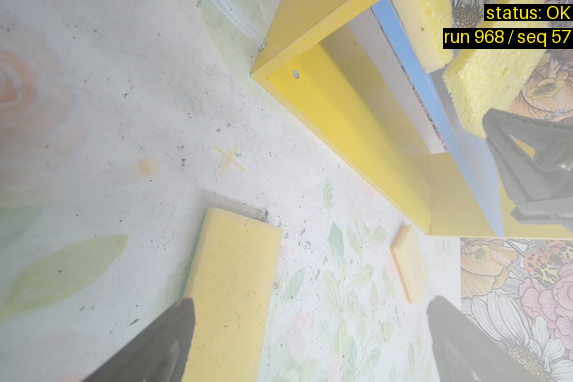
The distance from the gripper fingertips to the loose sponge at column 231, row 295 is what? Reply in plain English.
The gap from the gripper tips to the loose sponge at column 231, row 295 is around 0.112 metres.
